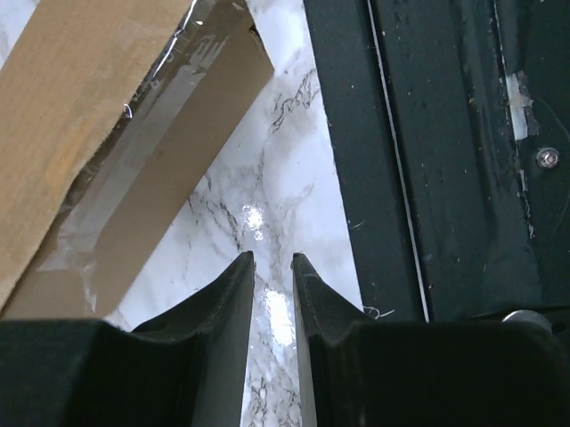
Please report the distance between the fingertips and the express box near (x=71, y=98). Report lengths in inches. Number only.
3.7
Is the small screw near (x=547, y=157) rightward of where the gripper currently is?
Yes.
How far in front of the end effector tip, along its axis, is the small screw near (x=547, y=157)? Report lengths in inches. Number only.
2.6
